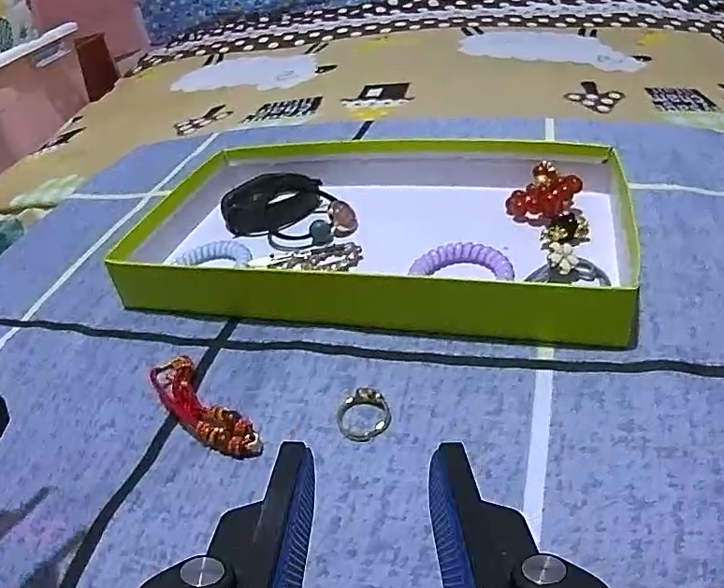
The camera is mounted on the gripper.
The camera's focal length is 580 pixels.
The spot at (86, 121) and the spot at (677, 484) differ in depth, and the closer of them is the spot at (677, 484).
The camera sees the spot at (119, 205) at a depth of 44.7 centimetres.
The depth gap between the spot at (423, 381) and the farther spot at (410, 43) is 78.4 centimetres.
The z-distance from the camera to the spot at (571, 102) is 67.6 centimetres.
The spot at (378, 208) appears at a camera distance of 36.3 centimetres.
The segment joining the spot at (378, 208) and the spot at (86, 121) has a length of 85.3 centimetres.
A string stretched from the spot at (677, 484) to the spot at (423, 381) would measure 11.2 centimetres.
